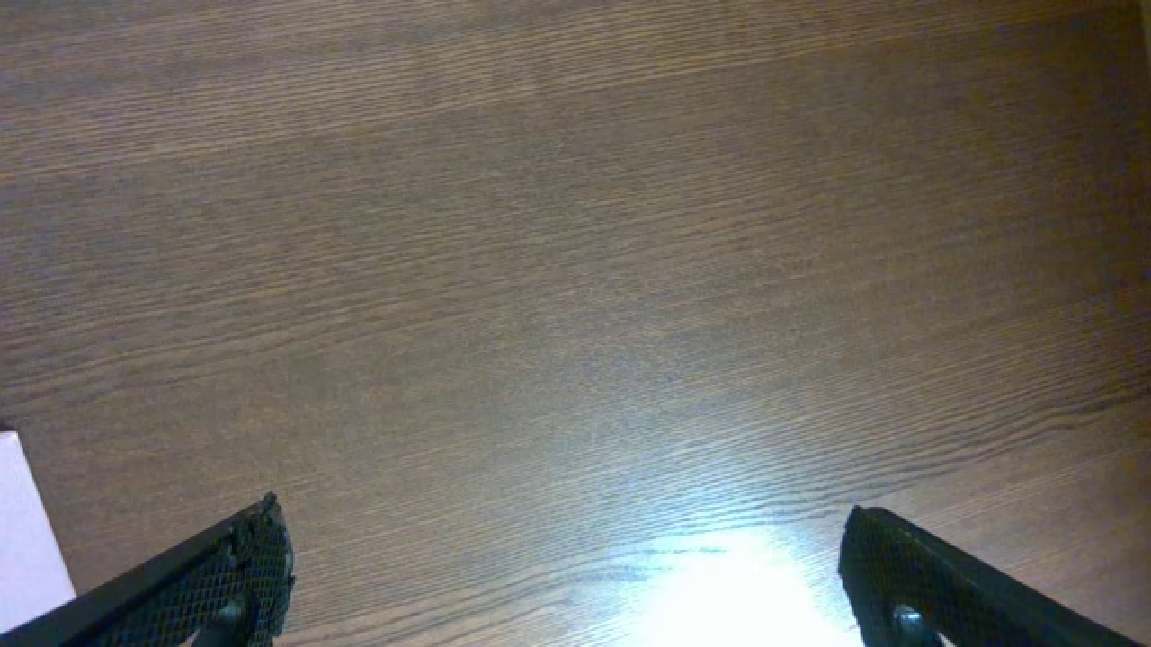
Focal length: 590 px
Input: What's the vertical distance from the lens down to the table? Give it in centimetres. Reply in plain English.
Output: The camera is 31.5 centimetres above the table.
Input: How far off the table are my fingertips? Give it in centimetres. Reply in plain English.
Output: The tool tip's height over the table is 22.3 centimetres.
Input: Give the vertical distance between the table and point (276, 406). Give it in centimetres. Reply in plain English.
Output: Point (276, 406) is 0.0 centimetres above the table.
